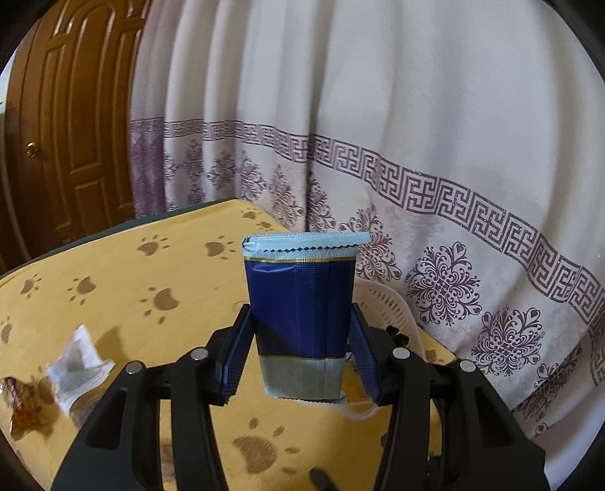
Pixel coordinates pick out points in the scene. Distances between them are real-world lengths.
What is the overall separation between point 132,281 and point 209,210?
0.855 ft

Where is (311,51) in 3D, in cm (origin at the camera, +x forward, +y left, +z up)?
(27.6, -1.8, 32.1)

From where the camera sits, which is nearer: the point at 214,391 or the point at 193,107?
the point at 214,391

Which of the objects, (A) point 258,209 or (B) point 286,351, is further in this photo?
(A) point 258,209

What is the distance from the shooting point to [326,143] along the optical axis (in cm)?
36.5

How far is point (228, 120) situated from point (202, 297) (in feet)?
1.527

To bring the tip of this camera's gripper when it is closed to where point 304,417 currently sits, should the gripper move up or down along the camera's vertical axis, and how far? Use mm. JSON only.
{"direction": "down", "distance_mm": 150}

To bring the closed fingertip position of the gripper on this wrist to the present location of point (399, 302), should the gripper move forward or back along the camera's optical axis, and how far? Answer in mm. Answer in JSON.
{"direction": "forward", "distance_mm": 150}

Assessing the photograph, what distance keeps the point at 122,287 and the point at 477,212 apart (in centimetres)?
51.9

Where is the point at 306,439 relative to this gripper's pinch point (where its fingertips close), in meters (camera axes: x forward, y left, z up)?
(0.053, -0.007, -0.165)

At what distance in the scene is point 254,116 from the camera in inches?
18.61

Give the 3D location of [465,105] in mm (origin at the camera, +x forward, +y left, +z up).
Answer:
(178, -190, 166)

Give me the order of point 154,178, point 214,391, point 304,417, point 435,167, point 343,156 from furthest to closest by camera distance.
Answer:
1. point 154,178
2. point 343,156
3. point 435,167
4. point 304,417
5. point 214,391

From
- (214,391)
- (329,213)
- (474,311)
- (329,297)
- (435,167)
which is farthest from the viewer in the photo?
(329,213)

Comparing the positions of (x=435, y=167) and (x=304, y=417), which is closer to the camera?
(x=304, y=417)

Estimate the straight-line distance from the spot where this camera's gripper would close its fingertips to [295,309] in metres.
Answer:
0.021

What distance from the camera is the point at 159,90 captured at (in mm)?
548

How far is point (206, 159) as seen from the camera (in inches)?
21.82

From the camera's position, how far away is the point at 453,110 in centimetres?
18.8

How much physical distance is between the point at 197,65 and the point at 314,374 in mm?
766

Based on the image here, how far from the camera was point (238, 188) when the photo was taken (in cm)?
64.8

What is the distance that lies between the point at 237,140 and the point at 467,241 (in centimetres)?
58.9

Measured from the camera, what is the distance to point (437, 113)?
0.196 m

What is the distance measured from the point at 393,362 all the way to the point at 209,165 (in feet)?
2.037

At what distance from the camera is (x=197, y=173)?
71.3cm

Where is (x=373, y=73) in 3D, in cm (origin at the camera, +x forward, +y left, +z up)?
(25.5, -10.6, 25.5)

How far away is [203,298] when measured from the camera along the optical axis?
1.037 feet
